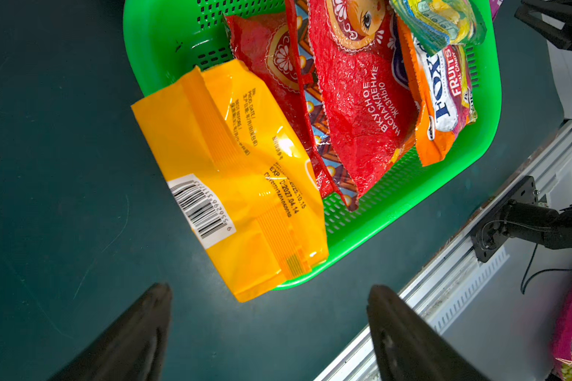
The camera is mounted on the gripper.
How far away along the pointing direction is the yellow bag seen at (238, 175) from the gripper fingertips?
=> About 5.5 centimetres.
How far away along the pointing direction is the green basket seen at (135, 22) from the gripper fingertips?
=> About 11.9 centimetres.
how about the yellow bag seen at (238, 175), up or down from the gripper axis in the gripper cam?
=> Up.
In the wrist view, how should the gripper be shifted to sit in line with the green basket seen at (135, 22)?
=> Left: 8.8 centimetres, up: 9.0 centimetres.
What left-right shift would put the TCP in line with the yellow bag seen at (238, 175)?
=> Left: 1.7 centimetres.
